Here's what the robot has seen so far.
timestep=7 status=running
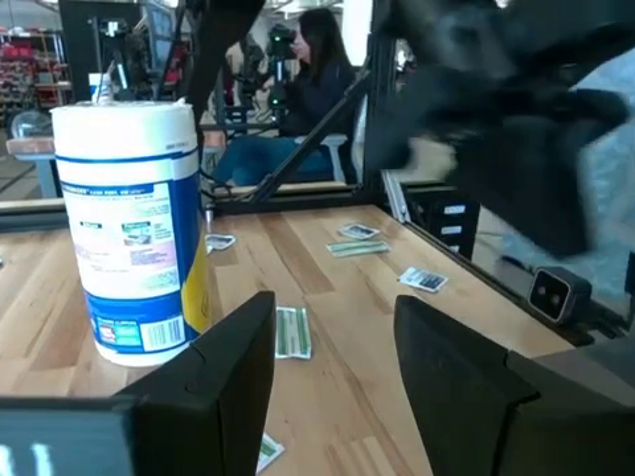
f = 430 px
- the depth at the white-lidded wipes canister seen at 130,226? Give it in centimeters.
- Roughly 32.4 cm
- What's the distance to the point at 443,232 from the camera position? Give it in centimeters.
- Roughly 90.7 cm
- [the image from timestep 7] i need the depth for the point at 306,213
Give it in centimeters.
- Roughly 79.8 cm
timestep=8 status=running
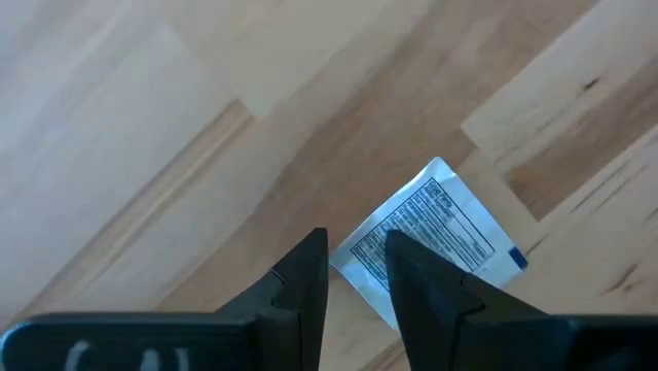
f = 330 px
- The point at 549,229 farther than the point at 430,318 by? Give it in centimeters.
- Roughly 6.2 cm
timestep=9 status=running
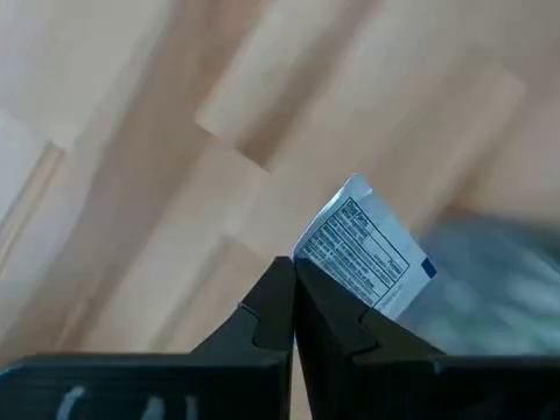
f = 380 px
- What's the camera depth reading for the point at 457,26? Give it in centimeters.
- Roughly 21.6 cm
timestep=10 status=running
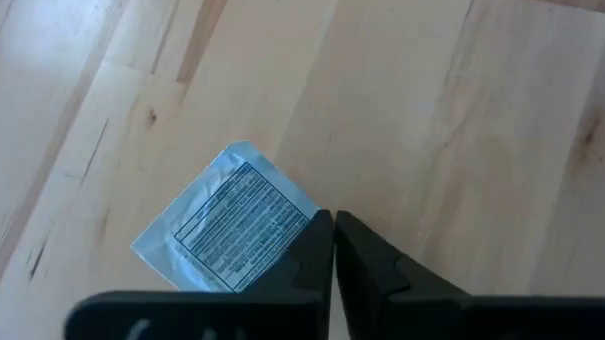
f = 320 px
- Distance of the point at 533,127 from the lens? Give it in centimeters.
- Roughly 9.7 cm
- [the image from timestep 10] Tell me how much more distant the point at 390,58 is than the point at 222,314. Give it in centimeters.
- Roughly 7.3 cm
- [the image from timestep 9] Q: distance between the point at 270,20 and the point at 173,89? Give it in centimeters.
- Roughly 6.4 cm
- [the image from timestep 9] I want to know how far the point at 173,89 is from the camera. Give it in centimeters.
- Roughly 20.5 cm
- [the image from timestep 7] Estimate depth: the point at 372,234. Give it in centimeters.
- Roughly 70.0 cm
